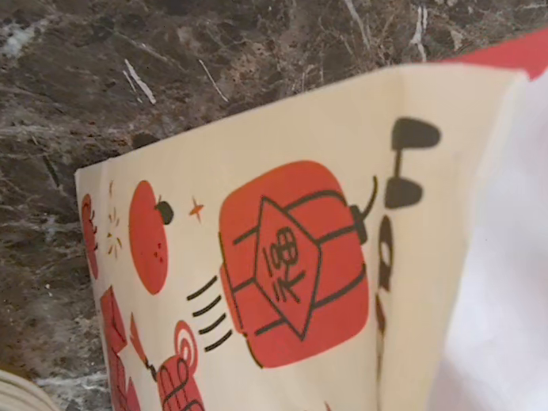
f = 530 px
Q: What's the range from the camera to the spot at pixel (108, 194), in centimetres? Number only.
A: 23.9
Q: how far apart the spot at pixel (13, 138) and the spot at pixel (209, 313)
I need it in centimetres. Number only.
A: 20.2
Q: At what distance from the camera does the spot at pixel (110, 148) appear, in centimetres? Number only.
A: 32.2
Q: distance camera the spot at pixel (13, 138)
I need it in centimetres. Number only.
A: 30.6
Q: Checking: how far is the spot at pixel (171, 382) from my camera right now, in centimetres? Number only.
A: 18.4
